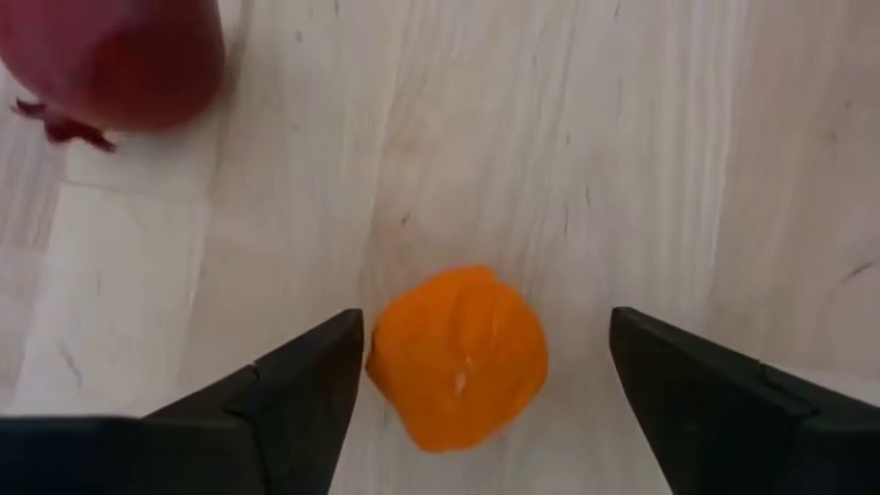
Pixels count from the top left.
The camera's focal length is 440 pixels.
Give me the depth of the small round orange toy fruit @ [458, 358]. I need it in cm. It's roughly 9.3 centimeters from the lens.
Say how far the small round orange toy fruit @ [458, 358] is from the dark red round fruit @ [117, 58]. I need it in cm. About 9.9 centimeters.
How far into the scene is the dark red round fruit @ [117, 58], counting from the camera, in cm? It's roughly 9.6 centimeters from the lens.
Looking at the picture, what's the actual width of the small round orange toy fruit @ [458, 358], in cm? Looks like 3.7 centimeters.
